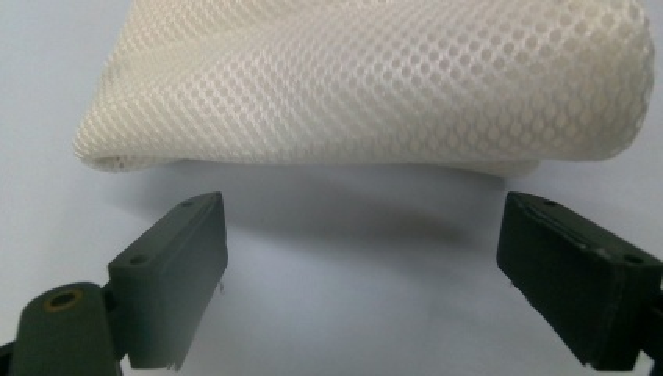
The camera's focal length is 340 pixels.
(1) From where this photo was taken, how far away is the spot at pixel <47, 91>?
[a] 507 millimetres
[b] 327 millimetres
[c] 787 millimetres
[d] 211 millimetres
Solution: [d] 211 millimetres
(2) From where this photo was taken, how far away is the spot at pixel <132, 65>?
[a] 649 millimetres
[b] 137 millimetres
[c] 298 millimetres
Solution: [b] 137 millimetres
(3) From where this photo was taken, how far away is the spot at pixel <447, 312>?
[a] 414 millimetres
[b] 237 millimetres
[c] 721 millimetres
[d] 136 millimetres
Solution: [d] 136 millimetres
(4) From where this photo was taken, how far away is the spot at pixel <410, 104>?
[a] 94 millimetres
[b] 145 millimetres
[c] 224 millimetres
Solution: [a] 94 millimetres
